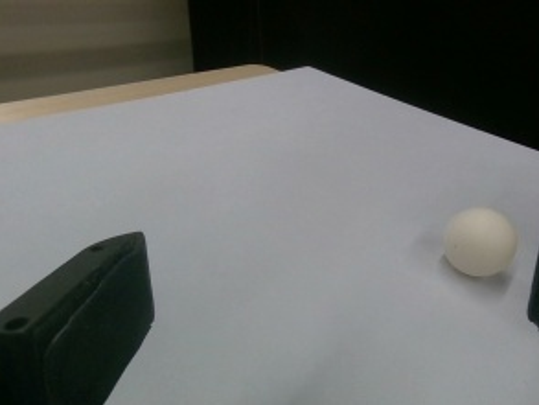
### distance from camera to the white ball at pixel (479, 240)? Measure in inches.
Roughly 8.5in.

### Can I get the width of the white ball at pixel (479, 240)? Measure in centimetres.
3.8cm, roughly.

